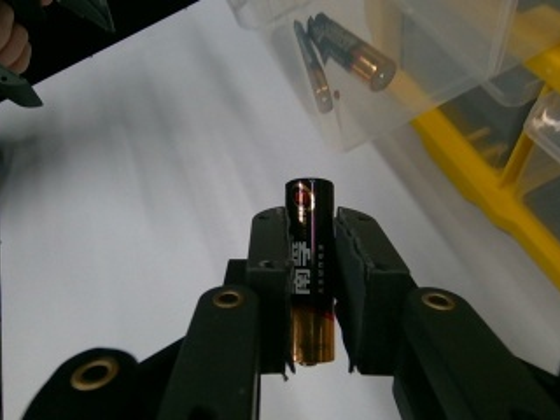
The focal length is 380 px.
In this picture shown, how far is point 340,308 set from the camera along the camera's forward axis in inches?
3.53

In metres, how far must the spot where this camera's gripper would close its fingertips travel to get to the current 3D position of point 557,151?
0.121

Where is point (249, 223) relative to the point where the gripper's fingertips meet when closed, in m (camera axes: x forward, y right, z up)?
(0.173, -0.030, -0.001)

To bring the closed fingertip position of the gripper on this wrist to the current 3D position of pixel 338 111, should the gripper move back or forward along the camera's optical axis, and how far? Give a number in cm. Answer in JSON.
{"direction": "forward", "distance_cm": 2.5}

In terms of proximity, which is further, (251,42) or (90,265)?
(251,42)

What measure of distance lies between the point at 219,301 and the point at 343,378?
0.180m

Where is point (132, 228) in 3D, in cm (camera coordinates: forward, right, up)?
(30.9, -12.2, -1.5)

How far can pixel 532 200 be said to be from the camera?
21.1cm

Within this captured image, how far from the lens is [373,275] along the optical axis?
0.072 meters

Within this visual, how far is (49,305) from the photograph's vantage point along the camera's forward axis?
29.3 centimetres

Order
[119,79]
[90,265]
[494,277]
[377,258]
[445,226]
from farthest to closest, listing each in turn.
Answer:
[119,79], [90,265], [445,226], [494,277], [377,258]

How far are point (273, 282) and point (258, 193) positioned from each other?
0.225 m

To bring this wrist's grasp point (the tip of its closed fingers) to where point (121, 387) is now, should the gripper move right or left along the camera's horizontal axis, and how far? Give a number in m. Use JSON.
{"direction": "left", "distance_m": 0.029}

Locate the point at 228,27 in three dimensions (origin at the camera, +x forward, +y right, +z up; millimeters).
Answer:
(406, -55, 196)

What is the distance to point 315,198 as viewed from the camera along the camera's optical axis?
0.099m

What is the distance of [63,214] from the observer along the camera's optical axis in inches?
13.15

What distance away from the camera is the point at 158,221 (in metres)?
0.306

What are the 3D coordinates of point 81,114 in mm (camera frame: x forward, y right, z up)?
(395, -210, 101)

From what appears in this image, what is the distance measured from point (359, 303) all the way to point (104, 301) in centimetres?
26.0

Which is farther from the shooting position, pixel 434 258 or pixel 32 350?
pixel 32 350

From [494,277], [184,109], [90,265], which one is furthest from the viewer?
[184,109]

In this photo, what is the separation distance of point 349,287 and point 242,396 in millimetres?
41

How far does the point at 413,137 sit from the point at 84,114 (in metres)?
0.327

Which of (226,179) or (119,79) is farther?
(119,79)

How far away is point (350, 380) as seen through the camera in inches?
8.64

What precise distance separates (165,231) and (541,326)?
256mm

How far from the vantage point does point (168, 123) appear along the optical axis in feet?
1.174
